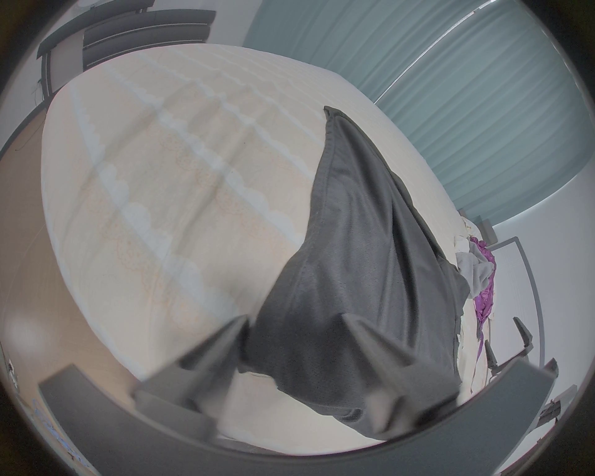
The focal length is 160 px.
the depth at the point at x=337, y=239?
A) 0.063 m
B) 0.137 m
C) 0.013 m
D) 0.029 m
B
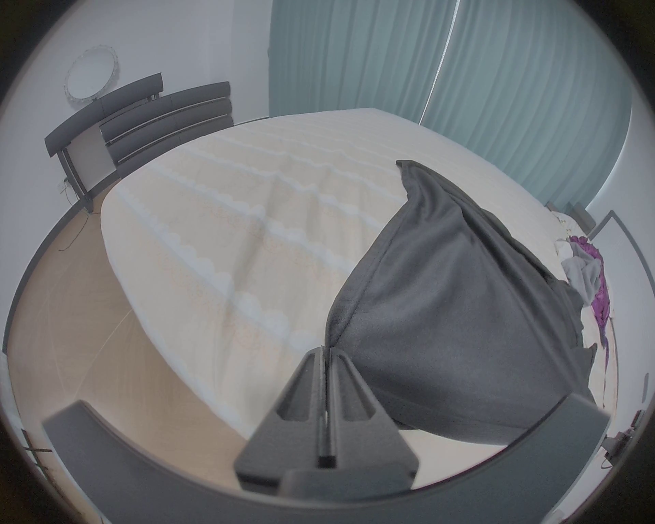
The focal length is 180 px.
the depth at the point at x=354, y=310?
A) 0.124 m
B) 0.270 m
A
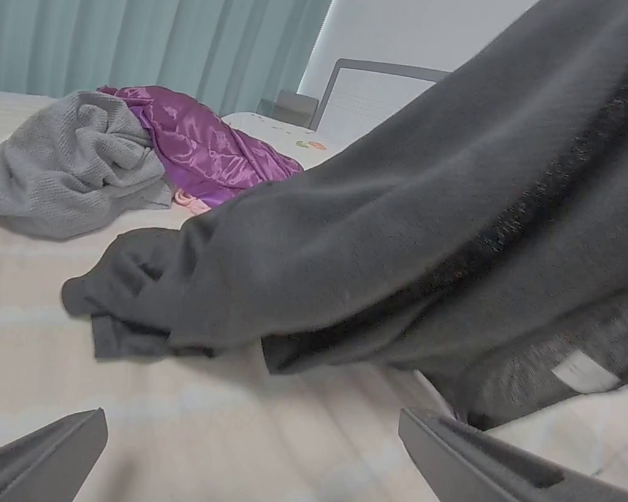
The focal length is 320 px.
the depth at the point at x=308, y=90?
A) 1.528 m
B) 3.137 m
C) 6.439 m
A
